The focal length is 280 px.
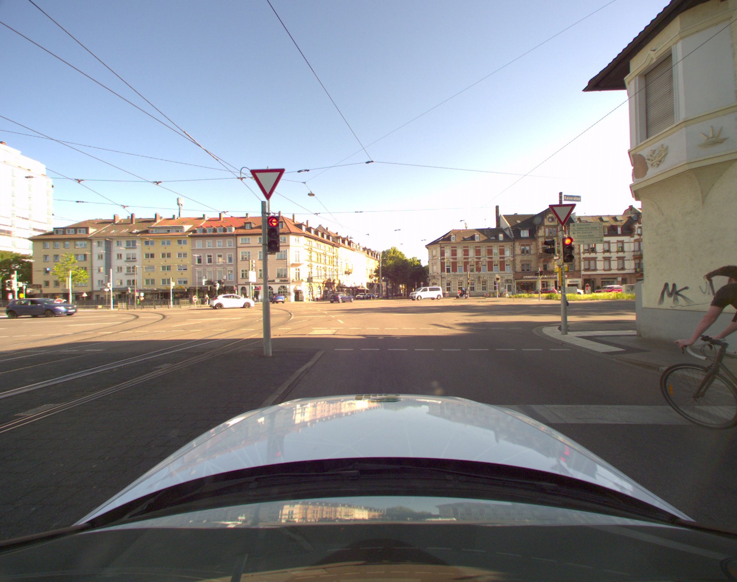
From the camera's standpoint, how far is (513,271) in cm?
5705

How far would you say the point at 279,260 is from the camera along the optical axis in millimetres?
58071

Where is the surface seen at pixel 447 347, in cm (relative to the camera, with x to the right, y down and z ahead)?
(195, 152, 727)

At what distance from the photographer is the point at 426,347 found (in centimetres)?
728

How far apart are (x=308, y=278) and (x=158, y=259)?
31.9 metres

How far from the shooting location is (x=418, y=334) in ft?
30.0

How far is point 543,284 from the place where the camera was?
56.6 meters

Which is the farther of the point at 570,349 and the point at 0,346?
the point at 0,346

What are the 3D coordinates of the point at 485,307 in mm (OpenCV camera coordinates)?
(8782, 1370, 21601)

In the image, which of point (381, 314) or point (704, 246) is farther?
point (381, 314)

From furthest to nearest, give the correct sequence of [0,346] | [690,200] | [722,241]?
[0,346] → [690,200] → [722,241]

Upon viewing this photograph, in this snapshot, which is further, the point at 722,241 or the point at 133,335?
the point at 133,335

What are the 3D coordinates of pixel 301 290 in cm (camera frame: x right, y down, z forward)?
(-1562, 32, 5965)

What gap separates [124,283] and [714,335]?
7934 centimetres

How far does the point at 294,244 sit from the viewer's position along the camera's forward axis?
58.5 meters

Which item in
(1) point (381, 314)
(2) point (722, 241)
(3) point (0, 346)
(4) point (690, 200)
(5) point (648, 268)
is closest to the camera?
(2) point (722, 241)

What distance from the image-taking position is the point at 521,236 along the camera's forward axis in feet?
188

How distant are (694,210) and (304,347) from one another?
969 centimetres

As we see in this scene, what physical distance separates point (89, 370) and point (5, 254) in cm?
10492

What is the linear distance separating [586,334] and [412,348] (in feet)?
19.1

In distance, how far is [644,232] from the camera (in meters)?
7.48

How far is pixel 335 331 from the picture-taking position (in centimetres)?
994

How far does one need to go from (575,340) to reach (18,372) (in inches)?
509
